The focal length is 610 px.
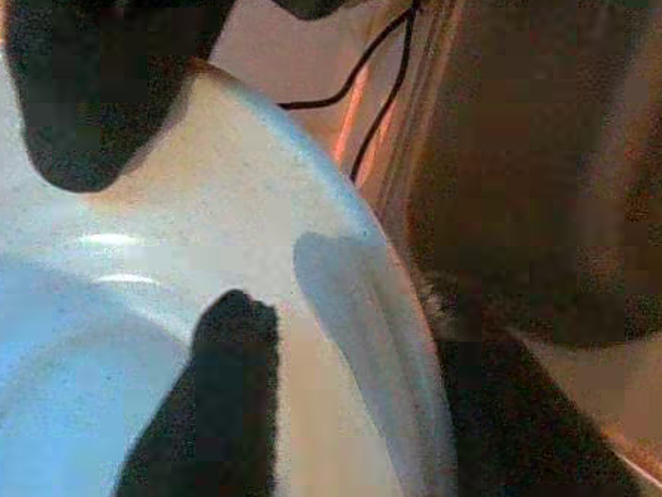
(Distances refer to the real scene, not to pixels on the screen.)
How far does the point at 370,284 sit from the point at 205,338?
25mm

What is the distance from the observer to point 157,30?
95mm

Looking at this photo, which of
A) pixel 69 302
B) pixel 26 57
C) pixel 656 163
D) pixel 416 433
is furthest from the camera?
pixel 656 163

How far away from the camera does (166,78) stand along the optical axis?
10.3 centimetres

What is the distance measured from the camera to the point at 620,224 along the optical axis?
0.46 m

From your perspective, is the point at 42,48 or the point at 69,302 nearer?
the point at 42,48

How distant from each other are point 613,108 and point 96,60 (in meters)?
0.47

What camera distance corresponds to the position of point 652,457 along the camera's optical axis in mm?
176

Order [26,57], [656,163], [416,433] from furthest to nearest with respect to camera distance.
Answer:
[656,163] → [26,57] → [416,433]

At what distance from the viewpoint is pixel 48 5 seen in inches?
3.52

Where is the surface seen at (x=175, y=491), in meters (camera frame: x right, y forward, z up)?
(-0.016, 0.060, -0.025)

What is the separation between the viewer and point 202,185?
0.12m

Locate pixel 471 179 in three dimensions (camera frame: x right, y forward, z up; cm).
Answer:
(10.7, 47.0, 5.1)

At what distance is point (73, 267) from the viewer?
143 mm

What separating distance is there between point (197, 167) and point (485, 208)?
36.9 cm

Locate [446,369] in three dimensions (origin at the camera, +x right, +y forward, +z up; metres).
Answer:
(0.015, 0.077, -0.016)

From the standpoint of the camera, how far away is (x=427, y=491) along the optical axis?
73 mm

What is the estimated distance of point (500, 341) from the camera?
3.06 inches

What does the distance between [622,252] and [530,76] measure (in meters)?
0.15

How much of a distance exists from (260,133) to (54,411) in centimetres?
9.0

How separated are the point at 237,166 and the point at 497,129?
1.303 feet

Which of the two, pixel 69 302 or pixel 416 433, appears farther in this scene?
pixel 69 302

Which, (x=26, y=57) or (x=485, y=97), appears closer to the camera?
(x=26, y=57)
